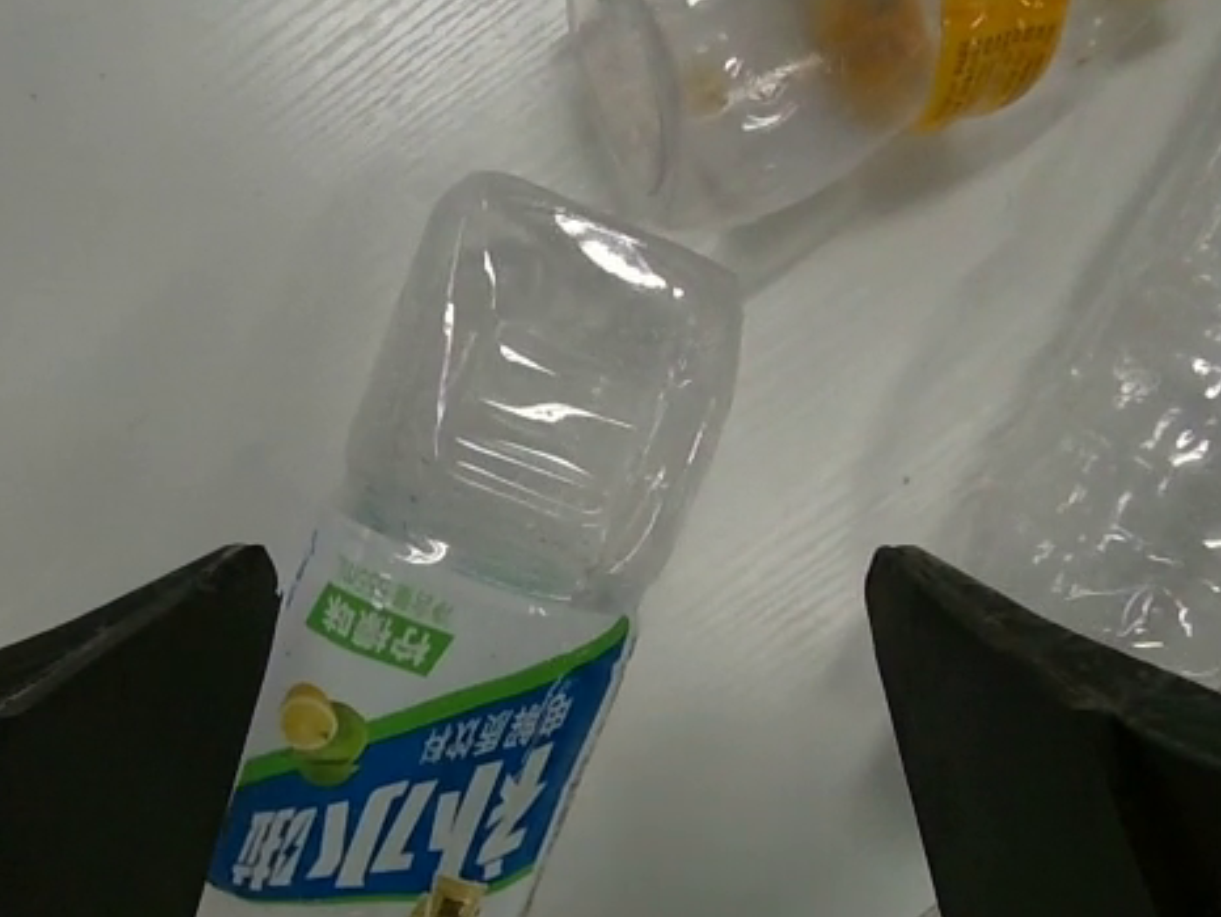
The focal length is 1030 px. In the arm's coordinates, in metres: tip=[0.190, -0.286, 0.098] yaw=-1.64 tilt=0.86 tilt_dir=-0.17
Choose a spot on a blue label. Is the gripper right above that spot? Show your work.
Blue label: pixel (457, 795)
Where the gripper would land: (555, 543)
Offset right in the image ~ -0.017 m
Offset up in the image ~ -0.042 m
Image right, in the arm's axes = (cos(yaw), sin(yaw)) = (cos(-1.64), sin(-1.64)) = (-0.069, -0.998)
Image up, in the arm's axes = (-sin(yaw), cos(yaw)) = (0.998, -0.069)
Move = offset right * image right + offset up * image up = -0.017 * (-0.069, -0.998) + (-0.042) * (0.998, -0.069) = (-0.041, 0.020) m
Goal = tip + move = (0.190, -0.286) + (-0.041, 0.020) = (0.149, -0.266) m
Length of the move = sqrt((-0.041)**2 + 0.020**2) = 0.046 m
Lined up (within 0.02 m)? 0.046 >= 0.02, so no
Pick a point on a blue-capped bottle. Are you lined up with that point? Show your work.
Blue-capped bottle: pixel (551, 394)
Where the gripper would land: (555, 543)
Offset right in the image ~ 0.000 m
Offset up in the image ~ 0.026 m
Image right, in the arm's axes = (cos(yaw), sin(yaw)) = (cos(-1.64), sin(-1.64)) = (-0.069, -0.998)
Image up, in the arm's axes = (-sin(yaw), cos(yaw)) = (0.998, -0.069)
Move = offset right * image right + offset up * image up = 0.000 * (-0.069, -0.998) + 0.026 * (0.998, -0.069) = (0.026, -0.002) m
Goal = tip + move = (0.190, -0.286) + (0.026, -0.002) = (0.216, -0.288) m
Length of the move = sqrt(0.026**2 + (-0.002)**2) = 0.026 m
Lined up (within 0.02 m)? 0.026 >= 0.02, so no
